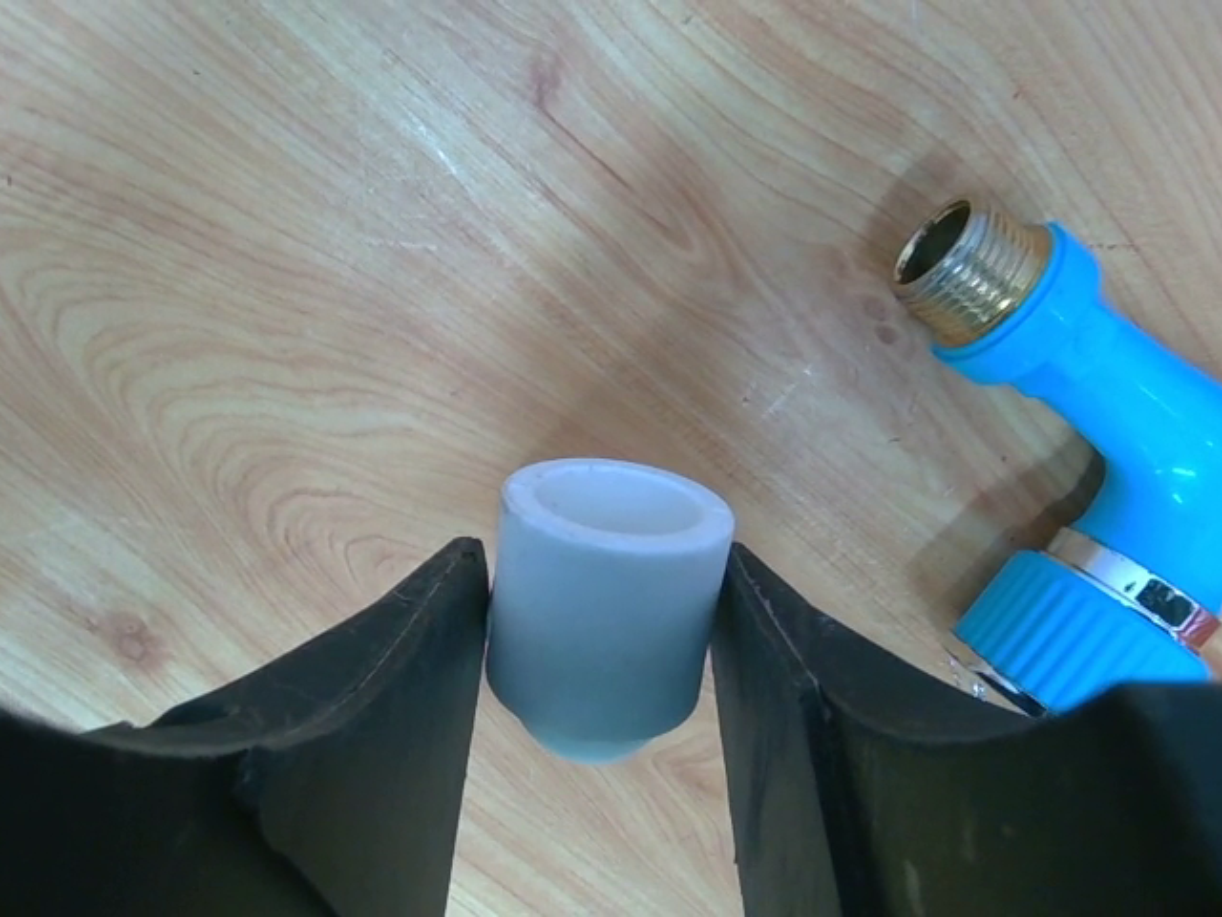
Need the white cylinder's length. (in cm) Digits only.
4.5
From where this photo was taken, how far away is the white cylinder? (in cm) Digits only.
10.6
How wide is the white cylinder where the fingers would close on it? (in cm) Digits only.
3.1
